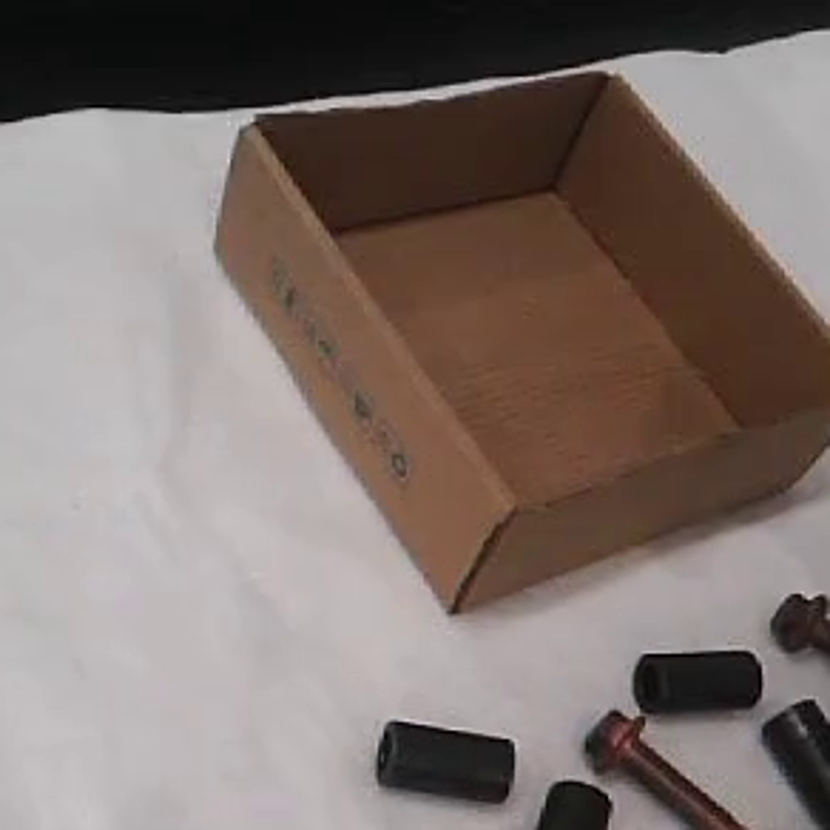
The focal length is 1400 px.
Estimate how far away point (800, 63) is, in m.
0.627
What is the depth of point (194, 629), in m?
0.376
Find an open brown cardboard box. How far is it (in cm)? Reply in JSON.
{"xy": [373, 427], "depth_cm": 40.5}
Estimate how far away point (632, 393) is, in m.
0.476
